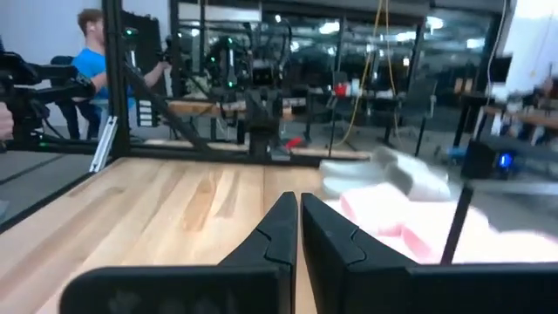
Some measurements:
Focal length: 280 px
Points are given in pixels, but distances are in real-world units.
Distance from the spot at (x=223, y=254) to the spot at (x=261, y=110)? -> 0.29 meters
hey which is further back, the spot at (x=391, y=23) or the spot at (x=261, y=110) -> the spot at (x=391, y=23)
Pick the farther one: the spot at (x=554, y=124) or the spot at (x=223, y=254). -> the spot at (x=554, y=124)
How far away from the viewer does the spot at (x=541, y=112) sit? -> 2.93 meters
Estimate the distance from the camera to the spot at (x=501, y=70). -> 3.43 meters
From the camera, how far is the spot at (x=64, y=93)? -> 0.71 meters
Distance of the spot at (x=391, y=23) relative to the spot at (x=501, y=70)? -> 1.72 meters
